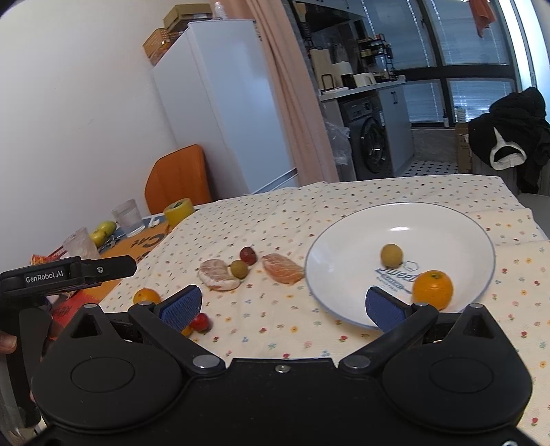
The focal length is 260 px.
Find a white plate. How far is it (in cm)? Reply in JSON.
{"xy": [457, 219], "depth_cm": 25.8}
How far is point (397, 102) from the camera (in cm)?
207.9
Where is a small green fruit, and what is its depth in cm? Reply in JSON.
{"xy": [391, 255], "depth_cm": 26.5}
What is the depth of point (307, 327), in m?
0.242
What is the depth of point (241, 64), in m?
1.003
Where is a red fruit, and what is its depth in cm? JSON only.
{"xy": [248, 255], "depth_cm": 37.1}
